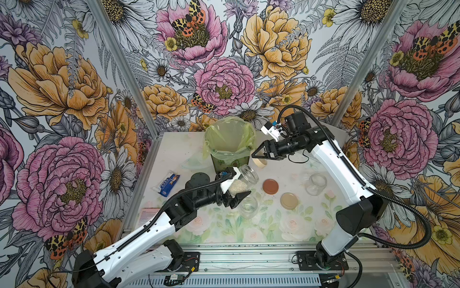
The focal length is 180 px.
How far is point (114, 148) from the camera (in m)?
0.857
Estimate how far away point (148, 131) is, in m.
1.188
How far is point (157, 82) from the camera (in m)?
0.992
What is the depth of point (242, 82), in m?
1.001
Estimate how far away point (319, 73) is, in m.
0.963
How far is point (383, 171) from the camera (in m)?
0.827
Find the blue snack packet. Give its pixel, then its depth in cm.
(165, 185), 95.1 cm
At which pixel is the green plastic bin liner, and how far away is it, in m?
(230, 140), 0.938 m
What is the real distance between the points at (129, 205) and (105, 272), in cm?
62.2
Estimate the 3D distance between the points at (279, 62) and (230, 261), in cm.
95.5
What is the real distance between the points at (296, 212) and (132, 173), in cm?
89.5
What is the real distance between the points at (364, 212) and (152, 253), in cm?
62.9
